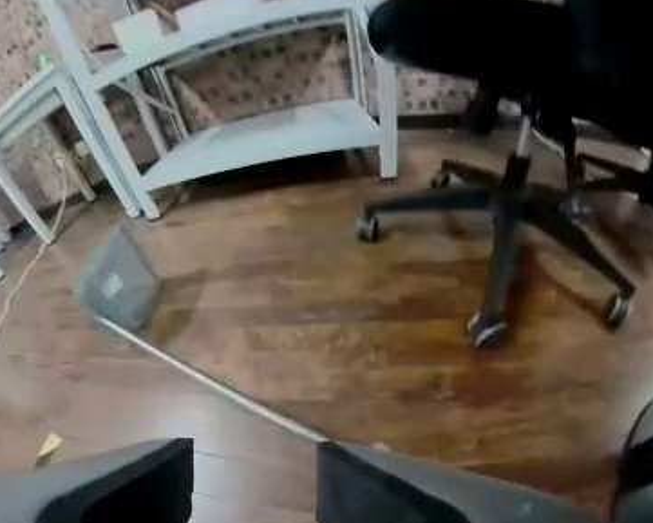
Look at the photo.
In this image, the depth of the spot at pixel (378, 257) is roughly 67.9 cm.
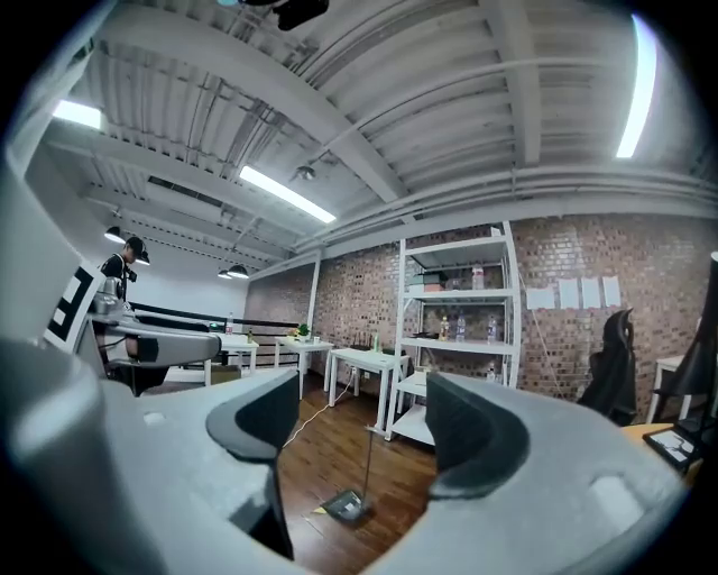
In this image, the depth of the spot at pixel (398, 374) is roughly 142.2 cm.
